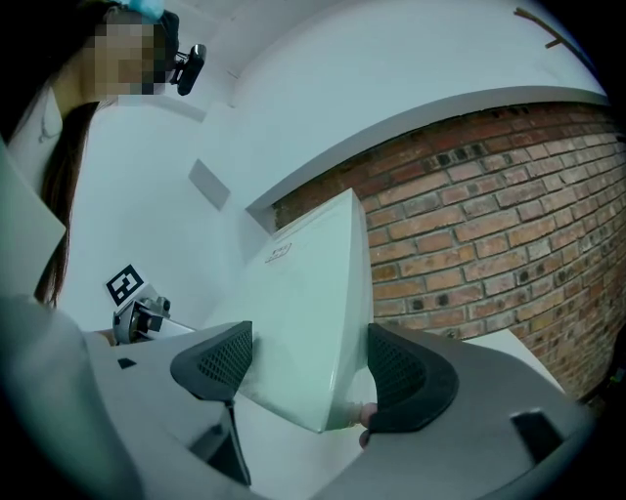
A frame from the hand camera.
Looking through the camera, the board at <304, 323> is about 3 inches away.
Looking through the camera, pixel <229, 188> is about 22 inches away.
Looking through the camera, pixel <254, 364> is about 3 inches away.
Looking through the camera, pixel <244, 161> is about 23 inches away.
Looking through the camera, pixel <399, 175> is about 16 inches away.
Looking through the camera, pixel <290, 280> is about 5 inches away.
